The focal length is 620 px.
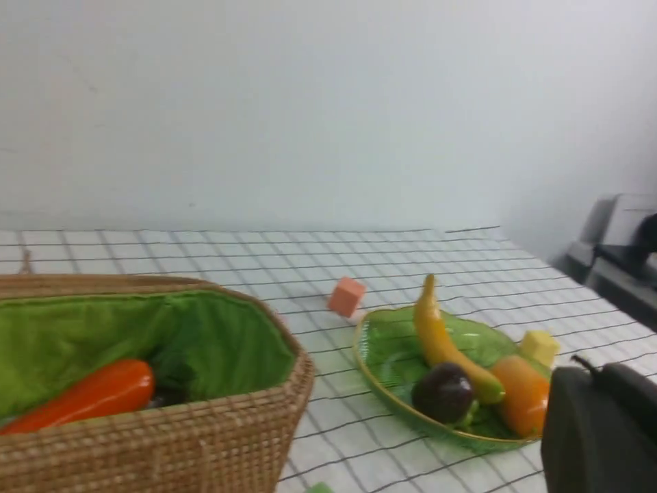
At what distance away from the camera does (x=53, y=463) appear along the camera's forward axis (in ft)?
1.095

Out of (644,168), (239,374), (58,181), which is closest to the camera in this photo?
(239,374)

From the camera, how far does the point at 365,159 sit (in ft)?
3.523

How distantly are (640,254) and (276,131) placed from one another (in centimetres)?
108.7

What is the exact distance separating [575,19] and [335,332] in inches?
30.72

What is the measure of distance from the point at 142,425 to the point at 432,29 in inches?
32.60

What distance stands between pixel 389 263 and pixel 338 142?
0.737ft

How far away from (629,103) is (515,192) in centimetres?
33.5

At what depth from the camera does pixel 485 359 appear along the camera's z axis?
774 millimetres

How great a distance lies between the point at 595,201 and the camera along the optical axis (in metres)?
1.505

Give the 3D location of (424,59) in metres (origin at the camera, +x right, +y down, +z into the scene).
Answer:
(0.159, -0.309, 1.024)

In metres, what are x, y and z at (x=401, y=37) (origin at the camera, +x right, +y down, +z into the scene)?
(0.115, -0.329, 0.976)

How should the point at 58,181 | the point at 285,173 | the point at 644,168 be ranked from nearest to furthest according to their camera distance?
the point at 58,181 → the point at 285,173 → the point at 644,168

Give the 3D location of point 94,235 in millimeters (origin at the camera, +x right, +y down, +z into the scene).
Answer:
(-326, -15, 879)

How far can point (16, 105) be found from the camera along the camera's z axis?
74.7 cm

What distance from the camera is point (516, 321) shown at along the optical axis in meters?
0.984

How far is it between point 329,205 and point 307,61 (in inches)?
10.48

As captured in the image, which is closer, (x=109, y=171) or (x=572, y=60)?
(x=109, y=171)

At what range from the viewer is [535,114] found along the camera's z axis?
123.6cm

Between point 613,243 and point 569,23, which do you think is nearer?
point 569,23

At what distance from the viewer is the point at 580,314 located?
42.42 inches

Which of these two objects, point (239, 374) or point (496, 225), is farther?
point (496, 225)

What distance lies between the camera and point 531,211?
1.400 m
